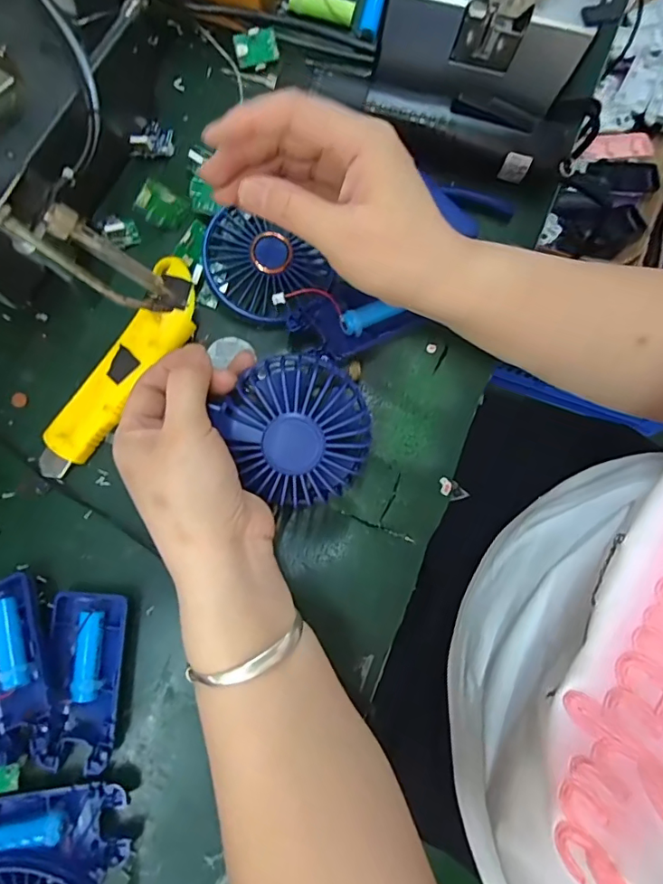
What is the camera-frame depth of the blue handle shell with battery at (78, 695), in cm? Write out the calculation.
Edges: (110, 594), (84, 777)
Real size across the view ≈ 10.7 cm
Size in the image = √((110 − 84)² + (777 − 594)²) = 185 px
Focal length ≈ 510 px
Depth = focal length × real size / size in the image = 510 × 10.7 / 185 = 29.5 cm
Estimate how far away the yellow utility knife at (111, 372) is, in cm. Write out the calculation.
Edges: (188, 266), (46, 478)
Real size across the view ≈ 16.3 cm
Size in the image = √((188 − 46)² + (478 − 266)²) = 255 px
Depth = focal length × real size / size in the image = 510 × 16.3 / 255 = 32.6 cm
